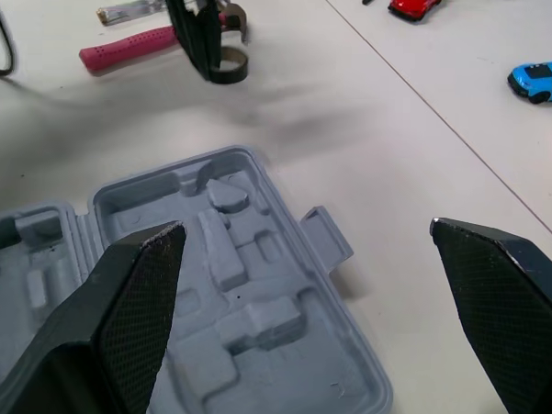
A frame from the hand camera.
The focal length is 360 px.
**Question:** How much is the distance from point [14, 352] to point [9, 302]?
Options: 0.020 m | 0.032 m
**Answer:** 0.032 m

**Question:** Checking: how far is point [108, 23] from point [127, 369]?
Options: 0.908 m | 0.429 m
**Answer:** 0.429 m

**Question:** Guess how far point [14, 352] is from the lens.
Options: 0.312 m | 0.495 m | 0.196 m | 0.787 m
**Answer:** 0.196 m

**Question:** whether point [9, 302] is farther from the viewer than point [127, 369]
Options: No | Yes
**Answer:** Yes

**Question:** Along the viewing direction, how far away is point [465, 291]?
Options: 0.056 m | 0.085 m
**Answer:** 0.085 m

**Question:** i need the depth for point [108, 23]
Options: 0.389 m | 0.103 m | 0.053 m | 0.200 m
**Answer:** 0.389 m

**Question:** I need the actual distance from point [273, 159] to point [465, 291], not the on-screen one.
Options: 0.224 m | 0.376 m
**Answer:** 0.224 m

**Question:** Who's closer to the camera, point [209, 333] or point [273, 159]?
Options: point [273, 159] | point [209, 333]
**Answer:** point [209, 333]

